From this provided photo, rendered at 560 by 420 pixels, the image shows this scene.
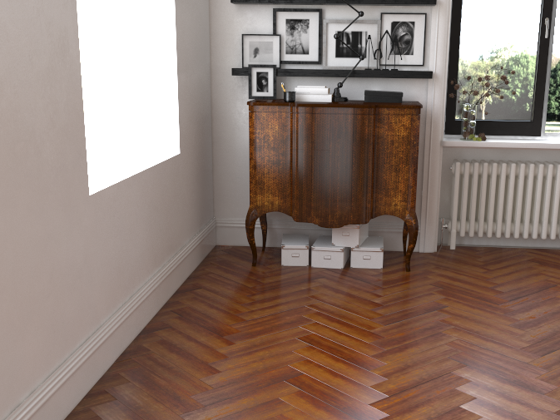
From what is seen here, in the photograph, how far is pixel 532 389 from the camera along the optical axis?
11.1 ft

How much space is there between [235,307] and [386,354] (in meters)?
1.15

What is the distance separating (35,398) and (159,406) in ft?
1.91

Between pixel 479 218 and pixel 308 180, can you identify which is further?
pixel 479 218

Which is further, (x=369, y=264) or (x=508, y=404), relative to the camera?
(x=369, y=264)

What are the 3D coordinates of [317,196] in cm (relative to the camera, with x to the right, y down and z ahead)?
(27, -9, 528)

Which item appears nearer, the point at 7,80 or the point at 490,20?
the point at 7,80

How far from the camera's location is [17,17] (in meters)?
2.74

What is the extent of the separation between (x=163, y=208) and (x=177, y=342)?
985 mm

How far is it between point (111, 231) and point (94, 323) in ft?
1.57

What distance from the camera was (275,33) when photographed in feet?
18.9

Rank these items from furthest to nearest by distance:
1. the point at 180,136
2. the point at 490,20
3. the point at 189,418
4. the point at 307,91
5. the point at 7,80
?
1. the point at 490,20
2. the point at 307,91
3. the point at 180,136
4. the point at 189,418
5. the point at 7,80

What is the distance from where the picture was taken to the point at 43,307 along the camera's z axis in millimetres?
2958

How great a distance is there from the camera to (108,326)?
365 cm

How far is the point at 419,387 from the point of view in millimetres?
3419

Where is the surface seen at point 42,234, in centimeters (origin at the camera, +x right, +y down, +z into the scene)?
(-93, 10, 294)

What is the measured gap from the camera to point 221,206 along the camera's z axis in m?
6.11

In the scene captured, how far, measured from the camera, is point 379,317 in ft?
14.4

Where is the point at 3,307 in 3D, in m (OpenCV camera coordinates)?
(-0.97, 0.35, 2.64)

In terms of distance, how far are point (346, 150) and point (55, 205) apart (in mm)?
2570

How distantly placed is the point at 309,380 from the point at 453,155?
324 cm

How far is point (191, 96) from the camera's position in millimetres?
5319

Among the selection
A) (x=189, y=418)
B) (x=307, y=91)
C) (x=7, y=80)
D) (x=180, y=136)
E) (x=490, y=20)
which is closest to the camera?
(x=7, y=80)
